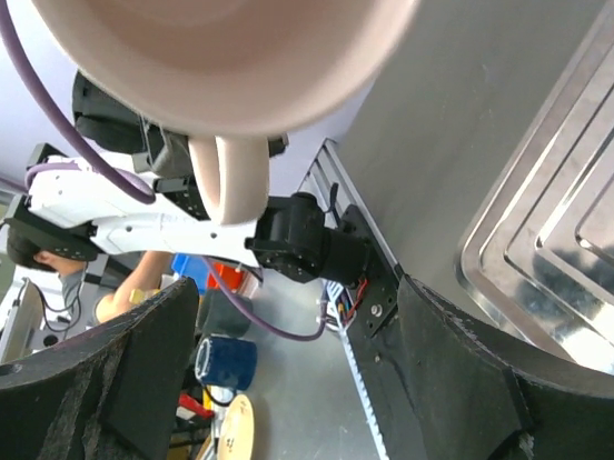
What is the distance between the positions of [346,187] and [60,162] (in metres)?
0.387

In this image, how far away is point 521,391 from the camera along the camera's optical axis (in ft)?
0.217

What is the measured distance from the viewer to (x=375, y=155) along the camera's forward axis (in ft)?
2.050

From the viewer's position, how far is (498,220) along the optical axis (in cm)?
38.2

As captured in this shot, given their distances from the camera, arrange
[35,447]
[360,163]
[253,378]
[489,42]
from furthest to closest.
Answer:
1. [253,378]
2. [360,163]
3. [489,42]
4. [35,447]

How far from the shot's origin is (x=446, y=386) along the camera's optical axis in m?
0.099

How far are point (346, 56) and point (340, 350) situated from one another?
490 millimetres

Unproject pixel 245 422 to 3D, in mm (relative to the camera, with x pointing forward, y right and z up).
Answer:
(707, -100, -314)

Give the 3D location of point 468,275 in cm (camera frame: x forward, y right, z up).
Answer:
(39.1, 14.6, -4.1)

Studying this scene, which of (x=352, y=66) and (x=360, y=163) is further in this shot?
(x=360, y=163)

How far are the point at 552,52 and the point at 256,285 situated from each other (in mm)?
674

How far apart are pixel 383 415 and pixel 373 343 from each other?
0.079 meters

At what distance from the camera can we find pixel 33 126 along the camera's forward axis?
67.0 cm

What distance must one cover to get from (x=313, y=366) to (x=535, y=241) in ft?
1.180

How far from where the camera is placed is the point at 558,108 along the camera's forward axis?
1.157ft

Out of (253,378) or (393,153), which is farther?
(253,378)

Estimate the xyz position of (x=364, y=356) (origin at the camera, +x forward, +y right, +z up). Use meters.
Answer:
(0.502, 0.066, -0.145)

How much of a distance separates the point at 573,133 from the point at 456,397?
32.4 centimetres

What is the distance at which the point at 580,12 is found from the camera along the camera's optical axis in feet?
1.202

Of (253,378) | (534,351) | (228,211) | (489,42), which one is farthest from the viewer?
(253,378)

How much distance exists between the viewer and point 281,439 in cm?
62.4

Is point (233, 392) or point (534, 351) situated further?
point (233, 392)

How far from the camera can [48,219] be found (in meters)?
0.455
